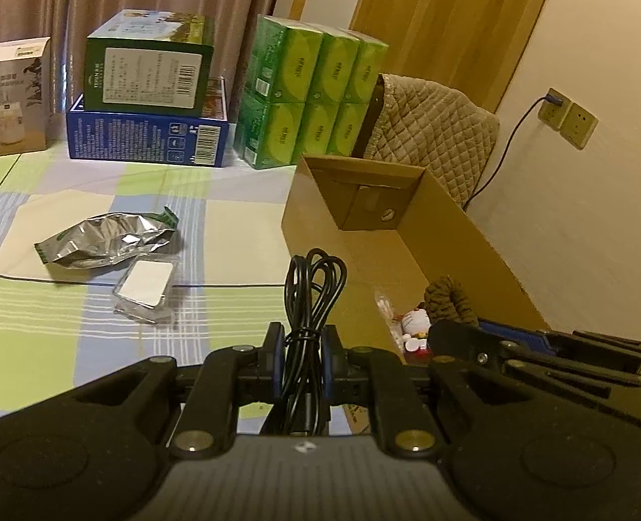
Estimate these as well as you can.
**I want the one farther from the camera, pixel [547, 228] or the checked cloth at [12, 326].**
pixel [547, 228]

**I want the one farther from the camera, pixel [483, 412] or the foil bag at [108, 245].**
the foil bag at [108, 245]

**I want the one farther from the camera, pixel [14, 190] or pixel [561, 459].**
pixel [14, 190]

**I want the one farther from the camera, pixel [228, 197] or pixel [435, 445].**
pixel [228, 197]

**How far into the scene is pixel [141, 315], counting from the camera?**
372 mm

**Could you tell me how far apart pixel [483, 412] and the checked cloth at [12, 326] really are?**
443 mm

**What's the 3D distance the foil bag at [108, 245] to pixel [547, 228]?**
921 mm

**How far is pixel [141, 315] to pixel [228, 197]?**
269 mm

